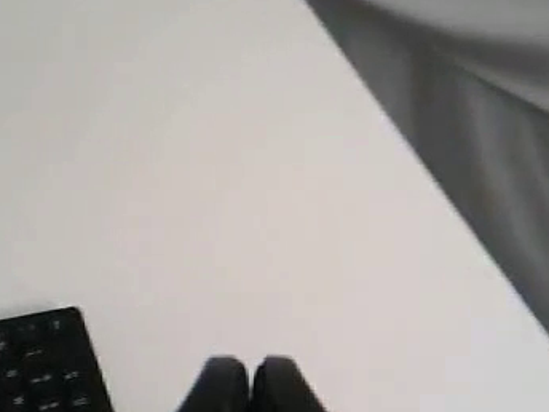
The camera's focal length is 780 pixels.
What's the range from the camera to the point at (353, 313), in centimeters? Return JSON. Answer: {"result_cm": 62.8}
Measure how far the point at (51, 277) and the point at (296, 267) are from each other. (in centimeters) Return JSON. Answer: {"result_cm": 19.6}
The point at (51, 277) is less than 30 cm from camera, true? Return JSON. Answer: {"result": false}
